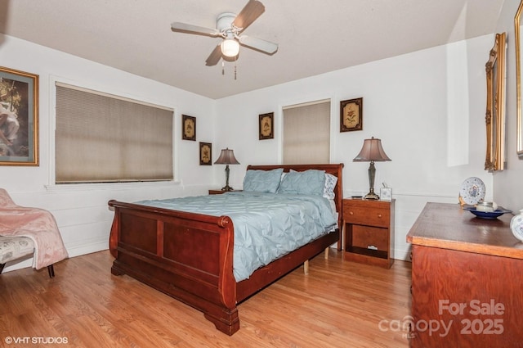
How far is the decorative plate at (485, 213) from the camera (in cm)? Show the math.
Endpoints: (464, 210), (511, 211)
Actual size ~ 28.0 cm
Apparent size = sqrt((511 - 464)**2 + (211 - 210)**2) = 47 px
Focal length ~ 260 px
Depth = focal length * actual size / apparent size = 260 * 28.0 / 47 = 154.9 cm
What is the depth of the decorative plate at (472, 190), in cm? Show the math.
Endpoints: (472, 176), (472, 205)
Actual size ~ 21.4 cm
Apparent size = 205 - 176 = 29 px
Depth = focal length * actual size / apparent size = 260 * 21.4 / 29 = 191.9 cm
